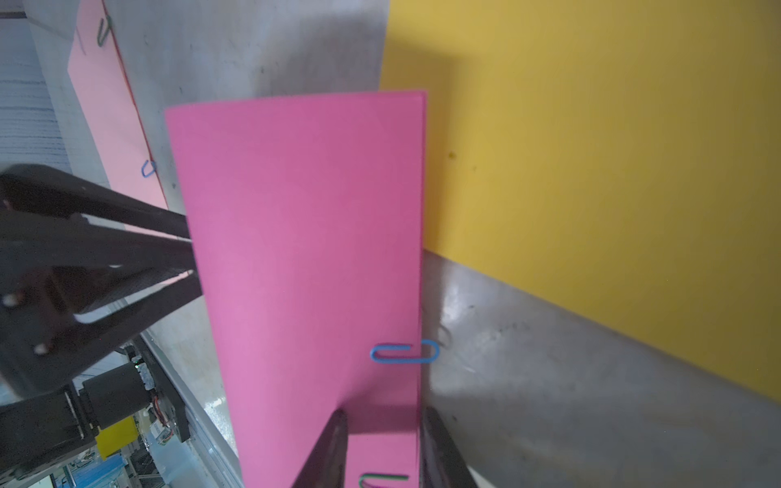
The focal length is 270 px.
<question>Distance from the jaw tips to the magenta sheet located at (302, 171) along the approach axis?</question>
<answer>0.008 meters</answer>
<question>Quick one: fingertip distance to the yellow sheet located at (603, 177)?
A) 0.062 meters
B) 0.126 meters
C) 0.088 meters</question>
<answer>C</answer>
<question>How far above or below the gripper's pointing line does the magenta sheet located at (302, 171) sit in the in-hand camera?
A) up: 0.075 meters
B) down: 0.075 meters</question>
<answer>A</answer>
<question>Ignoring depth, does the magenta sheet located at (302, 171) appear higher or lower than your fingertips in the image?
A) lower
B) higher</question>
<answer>B</answer>
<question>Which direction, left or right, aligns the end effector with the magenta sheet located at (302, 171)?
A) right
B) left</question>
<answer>B</answer>
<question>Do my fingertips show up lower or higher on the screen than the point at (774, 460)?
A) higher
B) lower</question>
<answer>A</answer>
